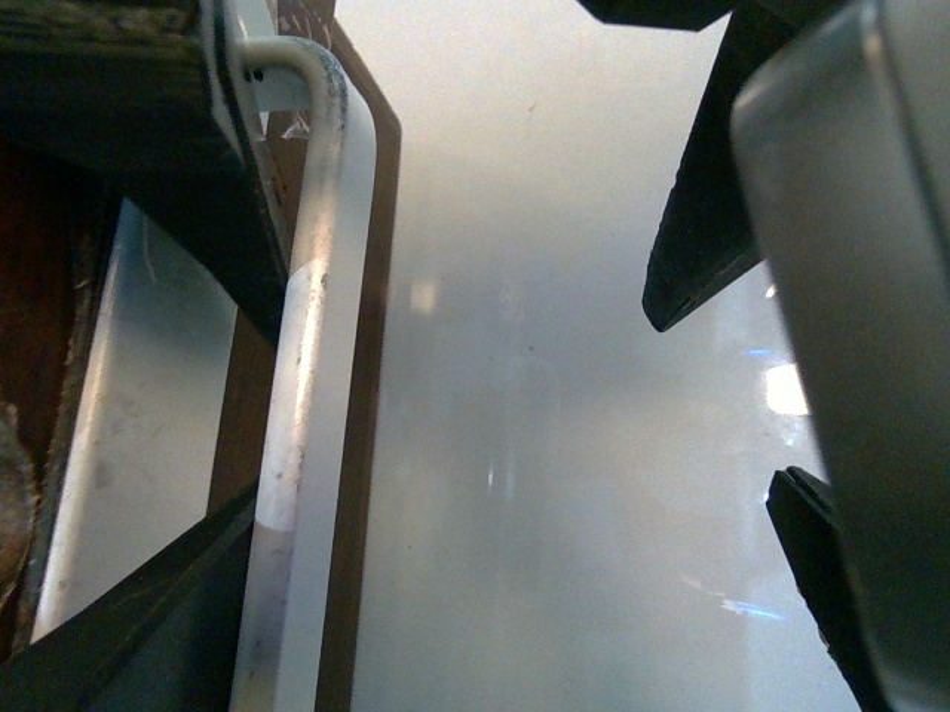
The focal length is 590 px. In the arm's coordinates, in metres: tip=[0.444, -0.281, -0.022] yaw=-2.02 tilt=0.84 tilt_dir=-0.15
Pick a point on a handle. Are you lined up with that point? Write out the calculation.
Handle: pixel (299, 386)
Spot straight below the gripper: (602, 511)
Offset right in the picture ~ -0.026 m
Offset up in the picture ~ 0.013 m
Picture right, in the arm's axes = (cos(yaw), sin(yaw)) = (cos(-2.02), sin(-2.02)) = (-0.434, -0.901)
Picture up, in the arm's axes = (-sin(yaw), cos(yaw)) = (0.901, -0.434)
Move = offset right * picture right + offset up * picture up = -0.026 * (-0.434, -0.901) + 0.013 * (0.901, -0.434) = (0.023, 0.018) m
Goal = tip + move = (0.444, -0.281) + (0.023, 0.018) = (0.467, -0.263) m
Length of the move = sqrt(0.023**2 + 0.018**2) = 0.029 m
Lined up (within 0.02 m)? 0.029 >= 0.02, so no
